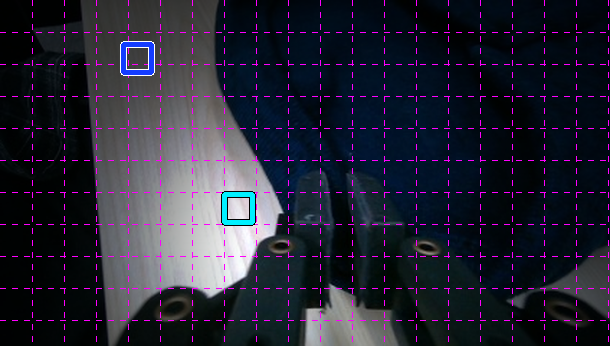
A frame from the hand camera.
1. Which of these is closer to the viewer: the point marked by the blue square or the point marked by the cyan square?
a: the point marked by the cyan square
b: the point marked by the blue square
a
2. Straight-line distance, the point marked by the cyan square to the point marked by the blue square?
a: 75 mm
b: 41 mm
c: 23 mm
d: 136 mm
d
